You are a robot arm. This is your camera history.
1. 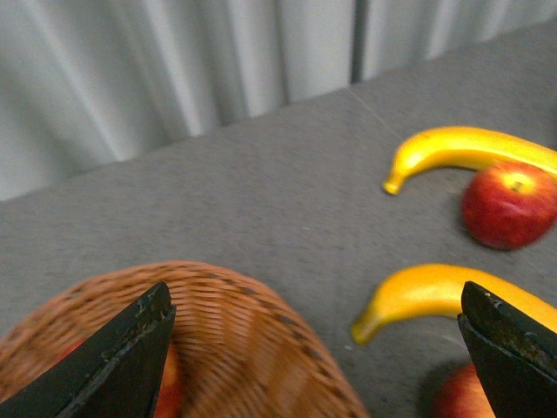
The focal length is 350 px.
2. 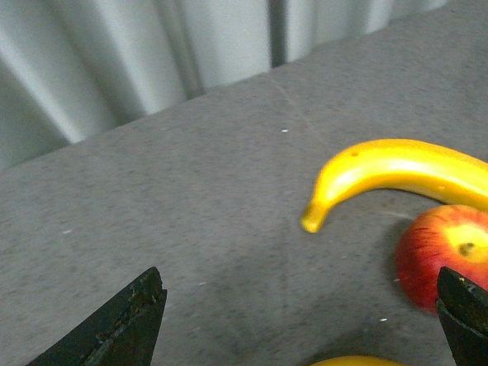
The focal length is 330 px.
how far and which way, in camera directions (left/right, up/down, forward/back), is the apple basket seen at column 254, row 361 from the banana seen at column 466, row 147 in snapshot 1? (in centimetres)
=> left: 20.6cm; down: 16.8cm; back: 10.8cm
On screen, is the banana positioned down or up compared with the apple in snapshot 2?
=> up
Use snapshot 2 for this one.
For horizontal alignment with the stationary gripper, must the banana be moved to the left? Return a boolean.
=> true
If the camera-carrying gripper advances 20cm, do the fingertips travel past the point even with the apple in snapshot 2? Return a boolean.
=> true
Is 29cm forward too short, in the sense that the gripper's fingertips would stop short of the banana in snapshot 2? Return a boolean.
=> false
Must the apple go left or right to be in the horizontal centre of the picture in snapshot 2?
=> left
